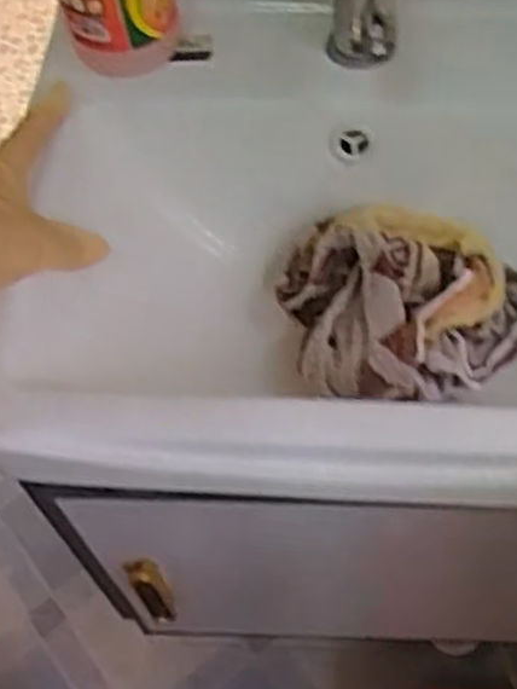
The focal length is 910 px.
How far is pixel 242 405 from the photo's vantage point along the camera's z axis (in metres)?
0.48

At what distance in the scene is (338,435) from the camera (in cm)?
47.2

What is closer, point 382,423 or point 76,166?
point 382,423

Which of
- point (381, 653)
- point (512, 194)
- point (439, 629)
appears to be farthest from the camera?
point (381, 653)

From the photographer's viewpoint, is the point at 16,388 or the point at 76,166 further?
the point at 76,166

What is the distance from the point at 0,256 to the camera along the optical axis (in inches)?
20.32

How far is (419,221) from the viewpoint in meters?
0.62

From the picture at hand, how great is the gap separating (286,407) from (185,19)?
0.32 metres

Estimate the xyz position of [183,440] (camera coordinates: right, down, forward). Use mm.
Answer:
(-39, 51, 485)

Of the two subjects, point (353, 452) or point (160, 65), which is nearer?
point (353, 452)

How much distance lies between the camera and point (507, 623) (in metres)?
0.73

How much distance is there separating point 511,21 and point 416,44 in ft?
0.23

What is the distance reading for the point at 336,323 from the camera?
22.46 inches

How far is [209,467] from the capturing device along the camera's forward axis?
1.605 feet

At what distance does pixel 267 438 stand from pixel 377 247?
0.512 ft

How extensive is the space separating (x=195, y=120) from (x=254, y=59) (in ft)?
0.20

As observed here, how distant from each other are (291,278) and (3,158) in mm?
195

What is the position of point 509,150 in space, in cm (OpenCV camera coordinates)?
(16.4, -12.7, 58.6)

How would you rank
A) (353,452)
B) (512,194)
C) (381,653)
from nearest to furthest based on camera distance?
1. (353,452)
2. (512,194)
3. (381,653)

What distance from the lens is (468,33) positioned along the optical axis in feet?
2.05

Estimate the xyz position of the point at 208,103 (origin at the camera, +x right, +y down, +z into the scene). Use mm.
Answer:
(-33, -163, 626)

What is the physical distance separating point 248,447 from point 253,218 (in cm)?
22.0

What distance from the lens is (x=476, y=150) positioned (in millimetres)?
593
